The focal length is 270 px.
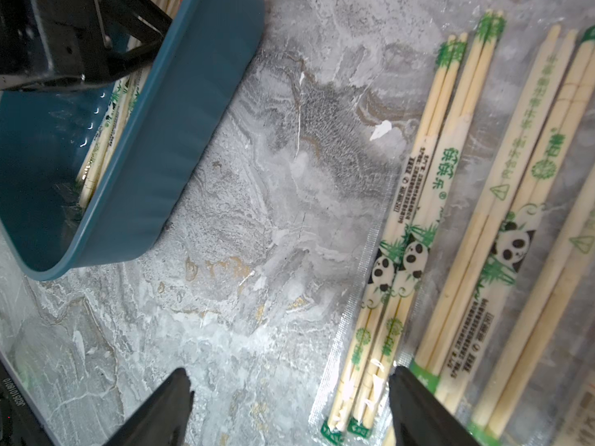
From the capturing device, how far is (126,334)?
0.224 metres

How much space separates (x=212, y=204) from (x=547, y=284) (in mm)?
188

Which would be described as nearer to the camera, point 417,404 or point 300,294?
point 417,404

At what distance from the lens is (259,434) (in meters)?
0.167

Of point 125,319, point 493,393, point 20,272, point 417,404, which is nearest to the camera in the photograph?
point 417,404

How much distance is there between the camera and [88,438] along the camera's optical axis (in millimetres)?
235

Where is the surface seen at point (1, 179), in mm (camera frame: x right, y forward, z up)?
(-236, 214, 32)

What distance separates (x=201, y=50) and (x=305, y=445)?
0.215 m

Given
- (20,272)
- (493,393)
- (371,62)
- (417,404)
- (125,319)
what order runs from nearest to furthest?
(417,404) → (493,393) → (371,62) → (125,319) → (20,272)

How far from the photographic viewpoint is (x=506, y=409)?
0.117 metres

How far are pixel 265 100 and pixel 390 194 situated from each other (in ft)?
0.335

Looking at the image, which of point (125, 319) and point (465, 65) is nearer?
point (465, 65)

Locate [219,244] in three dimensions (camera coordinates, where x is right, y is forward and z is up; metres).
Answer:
(-0.055, 0.191, -0.014)

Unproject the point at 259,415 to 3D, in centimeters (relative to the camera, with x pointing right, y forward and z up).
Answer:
(-2.4, 16.8, -11.2)

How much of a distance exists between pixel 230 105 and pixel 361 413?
19.8 centimetres

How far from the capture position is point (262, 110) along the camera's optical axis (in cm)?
18.5

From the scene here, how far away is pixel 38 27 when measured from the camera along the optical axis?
12.3 centimetres

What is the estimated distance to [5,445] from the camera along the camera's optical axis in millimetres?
263

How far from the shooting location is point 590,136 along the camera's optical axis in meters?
0.115

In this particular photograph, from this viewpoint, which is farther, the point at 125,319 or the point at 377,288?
the point at 125,319

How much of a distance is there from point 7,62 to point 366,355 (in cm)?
22.6

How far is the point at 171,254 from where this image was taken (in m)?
0.210

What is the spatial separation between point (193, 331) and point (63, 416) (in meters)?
0.186
